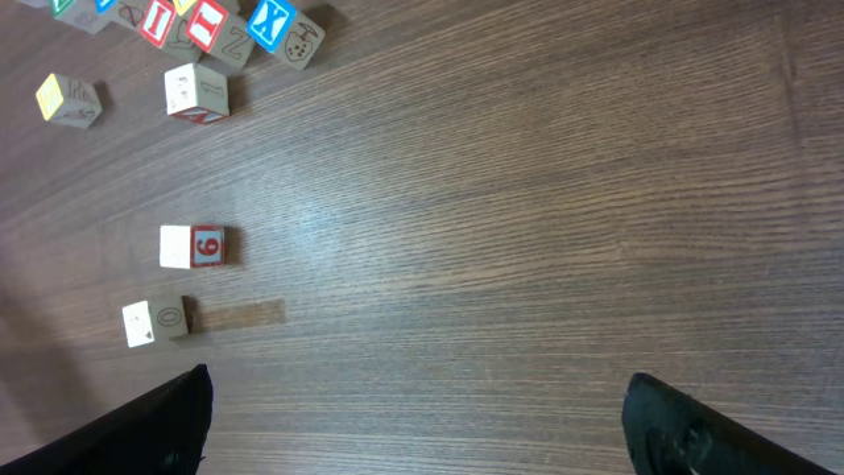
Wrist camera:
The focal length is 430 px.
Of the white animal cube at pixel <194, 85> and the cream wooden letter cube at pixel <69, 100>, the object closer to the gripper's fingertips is the white animal cube.
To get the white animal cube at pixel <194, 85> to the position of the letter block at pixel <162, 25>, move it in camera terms 1 in left, 2 in up and 0 in forward.
